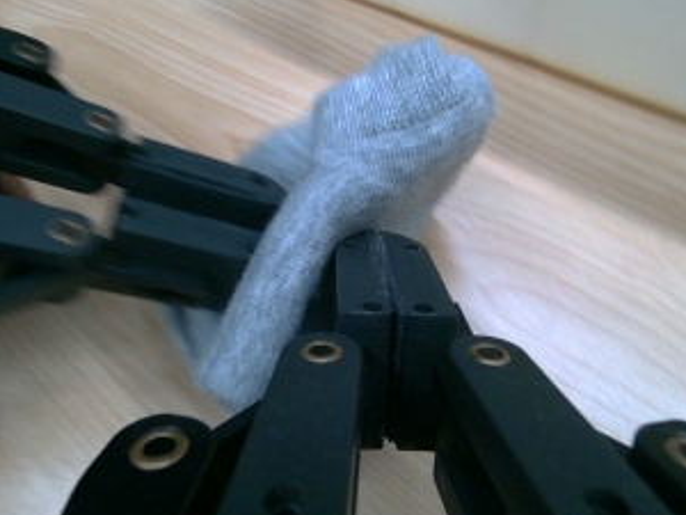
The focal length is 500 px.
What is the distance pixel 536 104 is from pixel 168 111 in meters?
0.130

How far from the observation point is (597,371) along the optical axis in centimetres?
11.9

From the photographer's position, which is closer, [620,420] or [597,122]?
[620,420]

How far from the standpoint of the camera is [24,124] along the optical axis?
102 mm

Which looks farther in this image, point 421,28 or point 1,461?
point 421,28

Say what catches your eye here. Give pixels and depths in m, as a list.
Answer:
- sock (355,177): 0.090 m

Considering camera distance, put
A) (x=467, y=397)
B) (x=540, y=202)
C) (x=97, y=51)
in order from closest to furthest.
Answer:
(x=467, y=397)
(x=540, y=202)
(x=97, y=51)

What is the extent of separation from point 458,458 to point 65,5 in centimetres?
25.8

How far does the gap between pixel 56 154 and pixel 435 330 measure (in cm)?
9.3

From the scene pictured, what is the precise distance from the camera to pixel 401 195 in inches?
3.71

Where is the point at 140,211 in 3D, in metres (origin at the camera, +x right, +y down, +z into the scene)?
(-0.039, -0.009, 0.095)

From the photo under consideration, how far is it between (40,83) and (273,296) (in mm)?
80

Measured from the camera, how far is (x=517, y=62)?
0.176 metres

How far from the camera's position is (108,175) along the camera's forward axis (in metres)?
0.113

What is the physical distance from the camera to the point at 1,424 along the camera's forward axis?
4.97 inches

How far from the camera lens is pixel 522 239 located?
0.140 meters

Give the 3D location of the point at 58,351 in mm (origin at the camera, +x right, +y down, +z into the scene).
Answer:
(-79, 26, 135)

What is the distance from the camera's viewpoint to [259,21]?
0.206 m
